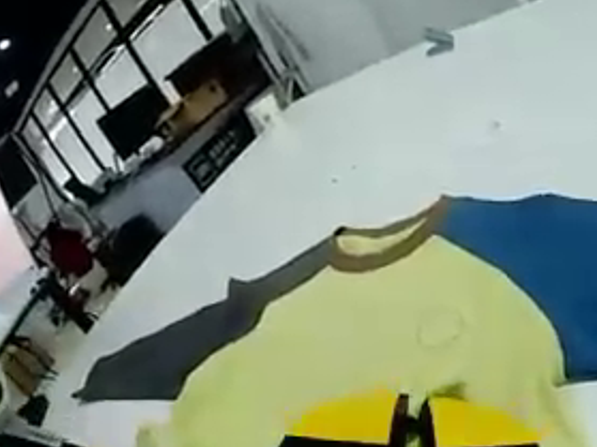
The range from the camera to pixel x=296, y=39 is 2695 mm.
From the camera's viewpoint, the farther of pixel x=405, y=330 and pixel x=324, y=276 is pixel x=324, y=276.
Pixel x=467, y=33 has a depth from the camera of 882 mm.
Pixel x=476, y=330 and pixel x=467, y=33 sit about 827 mm from each other.
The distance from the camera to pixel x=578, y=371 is 193 mm.
